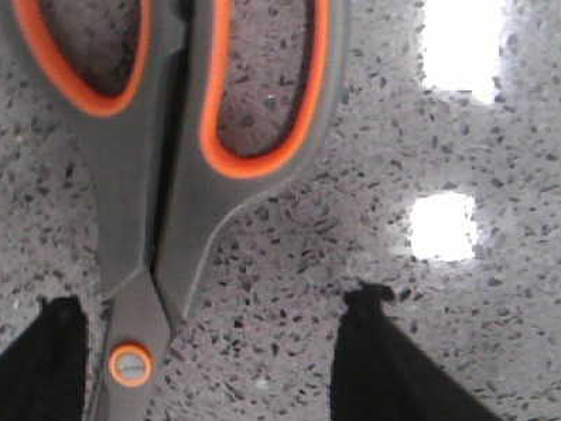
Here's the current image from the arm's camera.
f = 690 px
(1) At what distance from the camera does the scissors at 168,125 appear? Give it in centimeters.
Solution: The scissors at 168,125 sits 15.5 centimeters from the camera.
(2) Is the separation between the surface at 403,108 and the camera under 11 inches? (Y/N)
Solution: Y
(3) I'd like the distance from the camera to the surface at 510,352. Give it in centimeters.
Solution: Relative to the camera, the surface at 510,352 sits at a depth of 17.7 centimeters.
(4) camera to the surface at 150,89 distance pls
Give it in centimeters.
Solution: Measured from the camera, the surface at 150,89 is 15.0 centimeters away.
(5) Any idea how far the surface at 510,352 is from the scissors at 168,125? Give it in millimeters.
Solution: The distance separating the surface at 510,352 and the scissors at 168,125 is roughly 98 millimeters.
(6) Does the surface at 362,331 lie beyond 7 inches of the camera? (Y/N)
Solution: N
